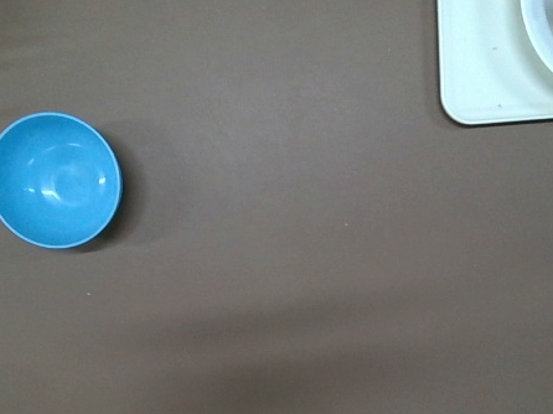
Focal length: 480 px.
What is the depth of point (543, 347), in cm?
55.8
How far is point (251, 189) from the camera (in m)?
0.532
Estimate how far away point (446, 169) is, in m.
0.531
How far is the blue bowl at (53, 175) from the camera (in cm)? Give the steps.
Actual size: about 13.6 cm
Opposite edges: (53, 113), (53, 247)
Size in the image = 247 - 113 = 134 px
Distance from the camera = focal length * actual size / size in the image = 480 * 13.6 / 134 = 48.7 cm
